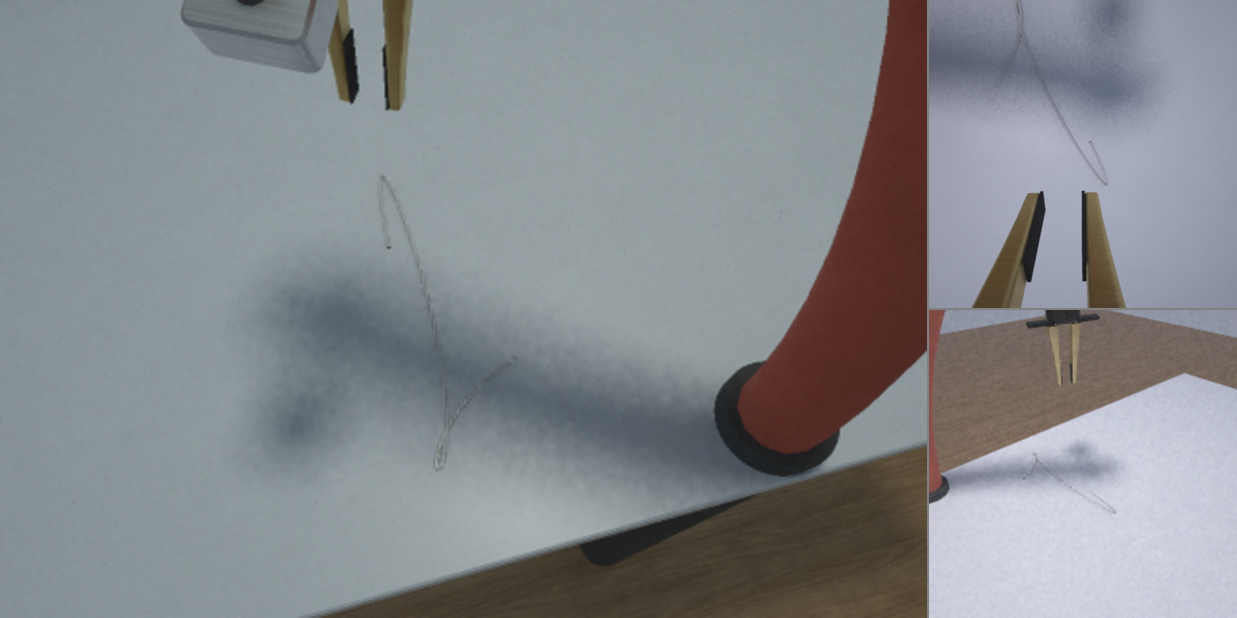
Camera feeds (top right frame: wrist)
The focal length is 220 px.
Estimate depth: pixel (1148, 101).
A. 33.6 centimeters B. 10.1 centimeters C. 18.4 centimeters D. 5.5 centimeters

A

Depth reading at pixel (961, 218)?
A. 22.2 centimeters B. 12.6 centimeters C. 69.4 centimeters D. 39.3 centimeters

D

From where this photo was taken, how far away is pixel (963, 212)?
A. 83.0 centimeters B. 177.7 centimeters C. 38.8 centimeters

C

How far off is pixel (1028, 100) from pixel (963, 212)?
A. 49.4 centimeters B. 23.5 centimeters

B

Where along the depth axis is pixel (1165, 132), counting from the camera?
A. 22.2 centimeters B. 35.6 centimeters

B

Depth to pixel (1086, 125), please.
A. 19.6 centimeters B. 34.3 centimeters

B

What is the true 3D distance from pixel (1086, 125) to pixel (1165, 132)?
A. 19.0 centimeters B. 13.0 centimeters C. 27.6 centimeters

B

